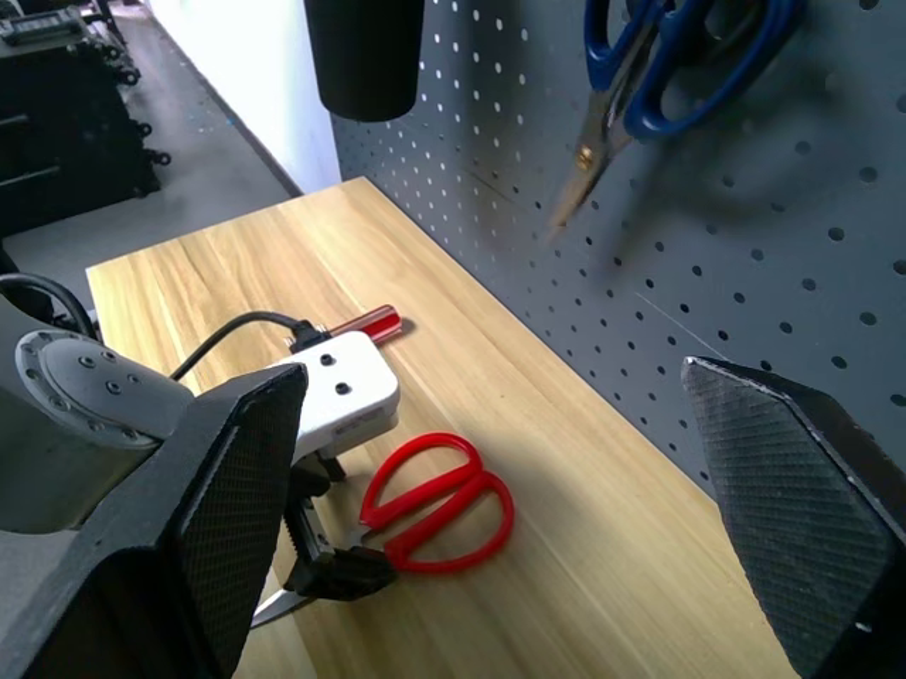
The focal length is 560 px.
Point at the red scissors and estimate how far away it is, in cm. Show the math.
Position in the image: (470, 480)
Edge pixels: (379, 470), (499, 548)
Apparent span = sqrt((499 - 379)**2 + (548 - 470)**2) = 143 px
Physical span ~ 8.8 cm
Distance = focal length * physical span / apparent span = 560 * 8.8 / 143 = 34.5 cm
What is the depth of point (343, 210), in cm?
57.4
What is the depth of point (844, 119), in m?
0.186
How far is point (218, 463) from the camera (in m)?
0.068
